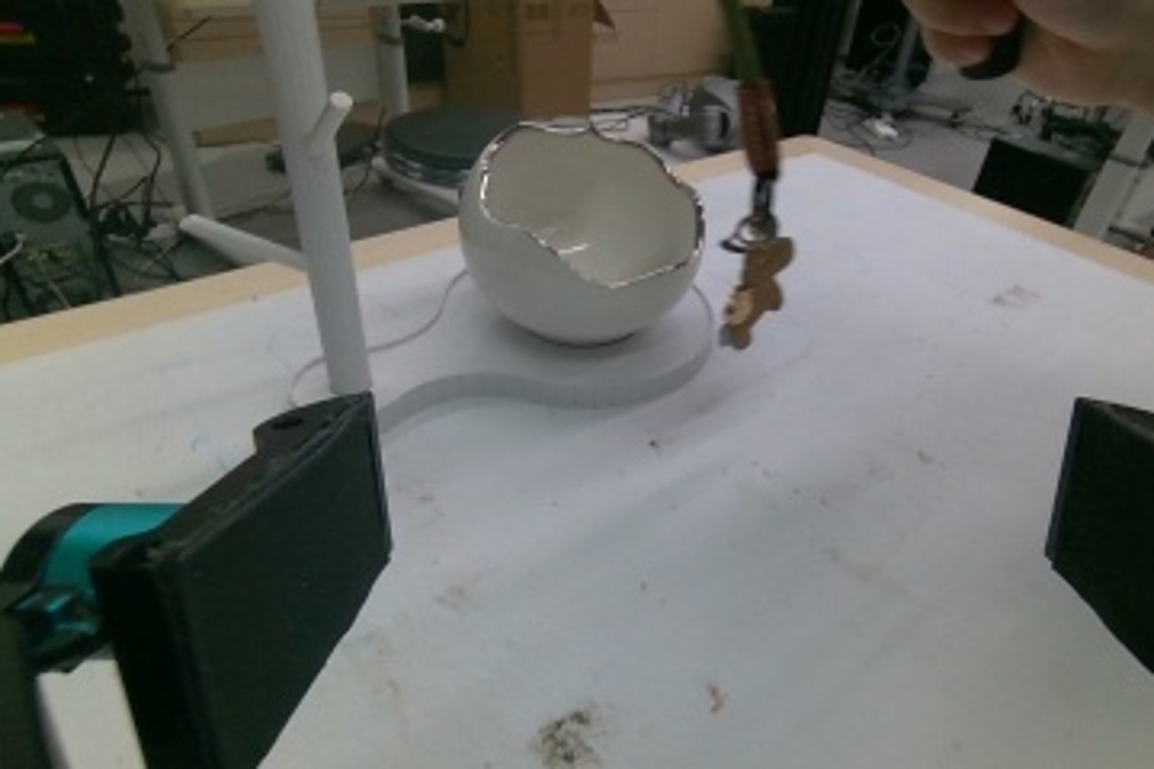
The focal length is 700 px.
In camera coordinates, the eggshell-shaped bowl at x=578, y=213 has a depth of 42.3 cm.
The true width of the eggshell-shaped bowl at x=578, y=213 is 12.5 cm.
